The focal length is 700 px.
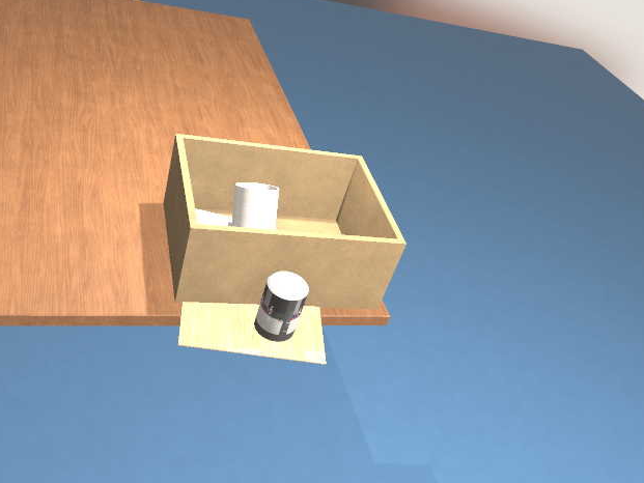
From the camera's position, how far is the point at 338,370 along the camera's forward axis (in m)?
2.562

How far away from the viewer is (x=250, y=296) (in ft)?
4.239

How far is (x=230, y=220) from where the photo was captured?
1464 mm

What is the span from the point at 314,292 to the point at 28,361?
130.8cm

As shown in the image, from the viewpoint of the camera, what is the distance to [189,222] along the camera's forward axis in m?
1.174

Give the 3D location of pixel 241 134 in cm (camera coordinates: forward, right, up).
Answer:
(179.8, -20.7, 27.4)

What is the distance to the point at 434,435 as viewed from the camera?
2442 millimetres

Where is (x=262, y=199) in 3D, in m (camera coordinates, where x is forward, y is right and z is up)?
(1.279, -0.107, 0.076)

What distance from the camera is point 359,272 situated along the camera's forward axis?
1.318 meters

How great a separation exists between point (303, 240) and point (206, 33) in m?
1.249

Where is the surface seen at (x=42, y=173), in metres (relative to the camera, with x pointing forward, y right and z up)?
(1.442, -0.573, 0.139)

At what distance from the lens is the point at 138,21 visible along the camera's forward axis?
2170mm

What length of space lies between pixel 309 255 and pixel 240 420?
3.845 feet

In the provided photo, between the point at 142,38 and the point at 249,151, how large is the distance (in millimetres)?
859

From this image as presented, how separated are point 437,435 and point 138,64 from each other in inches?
61.49

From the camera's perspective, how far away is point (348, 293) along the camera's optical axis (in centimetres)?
134.9

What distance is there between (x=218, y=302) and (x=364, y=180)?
41.0 centimetres

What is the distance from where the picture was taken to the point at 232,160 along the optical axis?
4.708ft
